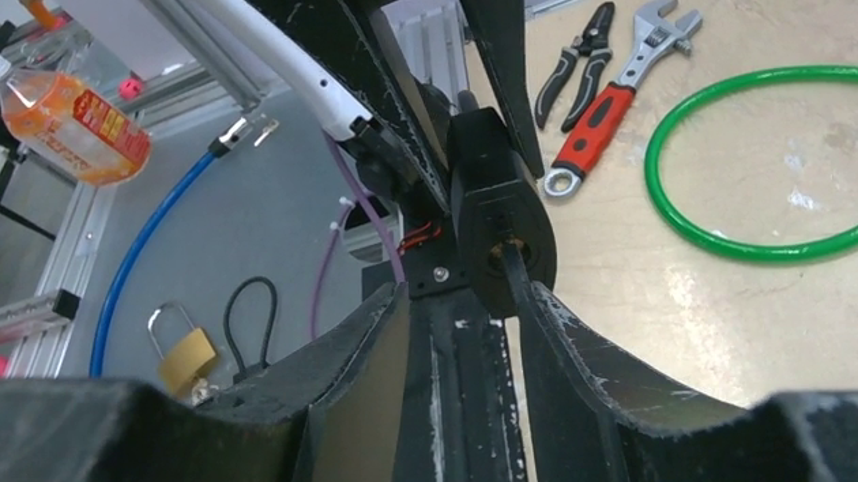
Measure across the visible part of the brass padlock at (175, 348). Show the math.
Physical size: about 5.0 cm
Edge pixels: (160, 358), (203, 331)
Size in the image = sqrt((203 - 160)^2 + (358 - 331)^2) = 51 px
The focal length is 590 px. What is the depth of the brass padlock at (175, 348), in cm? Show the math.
Depth = focal length * physical size / size in the image = 590 * 5.0 / 51 = 57.8 cm
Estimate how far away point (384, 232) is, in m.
0.569
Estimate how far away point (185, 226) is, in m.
0.693
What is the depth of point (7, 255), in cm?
238.4
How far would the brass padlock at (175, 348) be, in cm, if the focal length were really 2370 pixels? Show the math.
Depth = focal length * physical size / size in the image = 2370 * 5.0 / 51 = 232.4 cm
